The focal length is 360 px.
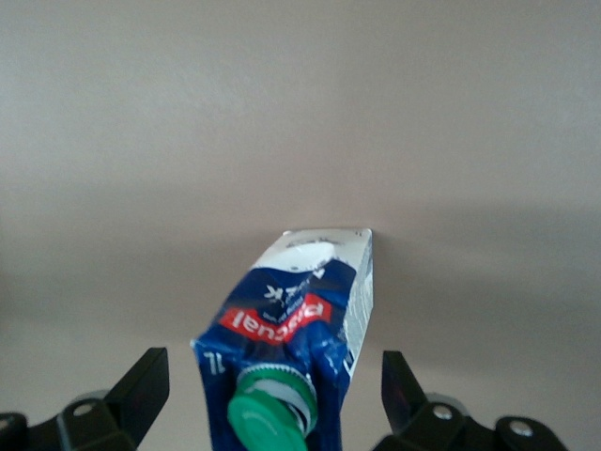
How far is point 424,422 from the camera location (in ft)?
0.330

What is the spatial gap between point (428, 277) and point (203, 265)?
20.1 cm

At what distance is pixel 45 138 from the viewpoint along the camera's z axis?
33.7cm

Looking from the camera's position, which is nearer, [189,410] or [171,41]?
[171,41]

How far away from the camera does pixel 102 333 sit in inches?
14.79

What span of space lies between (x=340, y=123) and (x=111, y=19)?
0.696 ft

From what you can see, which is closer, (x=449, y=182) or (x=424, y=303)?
(x=449, y=182)

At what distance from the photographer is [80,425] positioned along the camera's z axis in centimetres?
10.0

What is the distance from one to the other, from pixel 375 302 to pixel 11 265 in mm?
374

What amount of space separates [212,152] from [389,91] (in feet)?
0.501

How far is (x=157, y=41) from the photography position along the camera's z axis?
0.981 ft

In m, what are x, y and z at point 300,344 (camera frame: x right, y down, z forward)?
(-0.001, 0.044, 0.136)

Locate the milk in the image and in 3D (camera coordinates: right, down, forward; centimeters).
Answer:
(296, 319), at (-0.3, 3.9, 15.2)

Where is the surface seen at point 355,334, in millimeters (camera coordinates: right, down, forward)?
(26, 54, 181)

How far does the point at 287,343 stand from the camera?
14.0 centimetres

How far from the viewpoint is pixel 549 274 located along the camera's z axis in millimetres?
285

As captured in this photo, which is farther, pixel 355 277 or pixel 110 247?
pixel 110 247

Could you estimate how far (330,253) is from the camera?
218 millimetres
